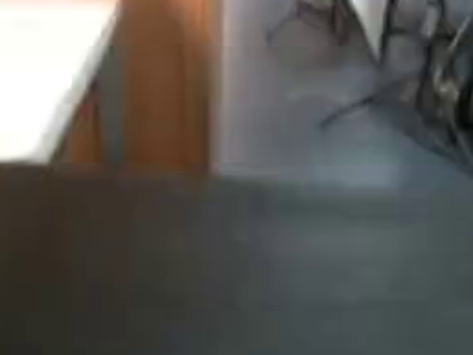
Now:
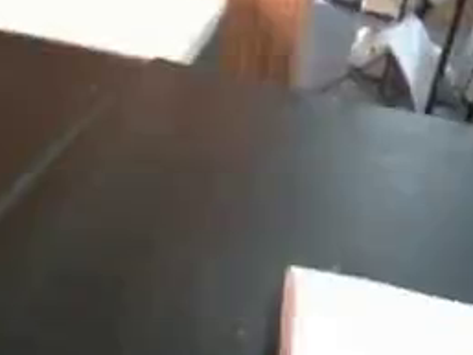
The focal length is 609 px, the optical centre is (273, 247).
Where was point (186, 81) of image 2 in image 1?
[40, 198]
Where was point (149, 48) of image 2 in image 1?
[3, 139]
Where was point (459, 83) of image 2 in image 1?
[415, 11]
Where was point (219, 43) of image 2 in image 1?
[127, 43]
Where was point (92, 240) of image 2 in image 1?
out of view
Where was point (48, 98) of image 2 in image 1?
out of view
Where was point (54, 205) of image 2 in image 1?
out of view
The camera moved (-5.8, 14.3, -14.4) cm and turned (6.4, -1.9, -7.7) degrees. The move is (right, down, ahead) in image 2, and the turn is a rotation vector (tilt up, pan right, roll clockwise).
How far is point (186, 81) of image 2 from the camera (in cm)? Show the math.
Match in image 1: (40, 198)
Lens distortion: small
Without the rotation = (40, 198) rotated by (-6.4, 1.9, 7.7) degrees = (68, 237)
Parallax in y = 237 - 81 = 156 px
Pixels from centre = 237 - 247 = -10 px
Depth = (focal length × move down - pixels from centre × move ahead) / parallax = (609 × 14.3 - (-10) × (-14.4)) / 156 = (8708.7 - 144) / 156 = 8564.7 / 156 = 54.9 cm
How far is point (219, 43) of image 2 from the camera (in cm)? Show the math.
Match in image 1: (127, 43)
Lens distortion: small
Without the rotation = (127, 43) rotated by (-6.4, 1.9, 7.7) degrees = (175, 102)
Parallax in y = 102 - 43 = 59 px
Pixels from centre = 102 - 247 = -145 px
Depth = (focal length × move down - pixels from centre × move ahead) / parallax = (609 × 14.3 - (-145) × (-14.4)) / 59 = (8708.7 - 2088) / 59 = 6620.7 / 59 = 112.2 cm
